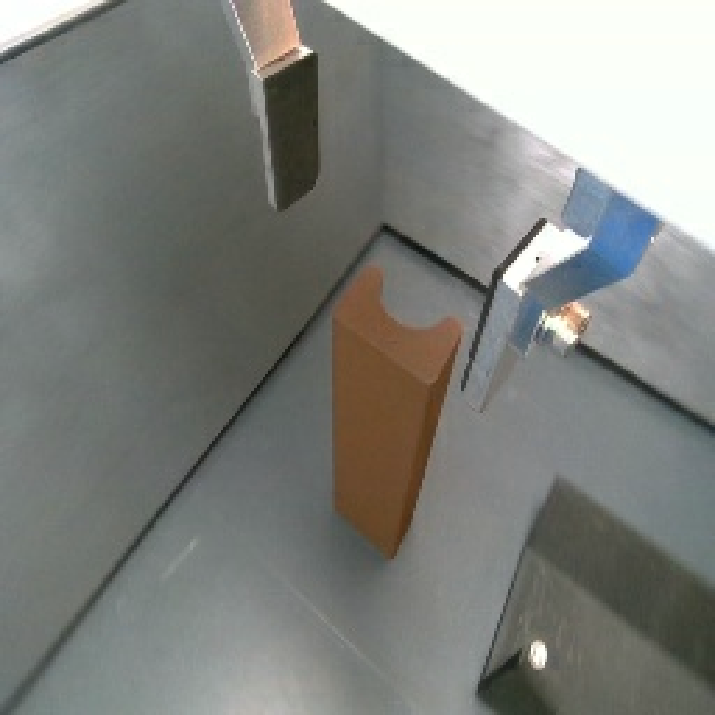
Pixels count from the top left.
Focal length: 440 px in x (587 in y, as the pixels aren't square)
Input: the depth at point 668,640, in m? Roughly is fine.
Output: 0.25 meters
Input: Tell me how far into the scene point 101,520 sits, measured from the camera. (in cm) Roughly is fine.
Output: 27 centimeters
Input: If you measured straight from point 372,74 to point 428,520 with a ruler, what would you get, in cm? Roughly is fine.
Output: 32 centimeters
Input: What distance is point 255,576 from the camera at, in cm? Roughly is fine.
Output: 28 centimeters
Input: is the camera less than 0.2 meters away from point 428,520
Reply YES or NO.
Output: NO
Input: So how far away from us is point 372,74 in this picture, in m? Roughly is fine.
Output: 0.42 meters
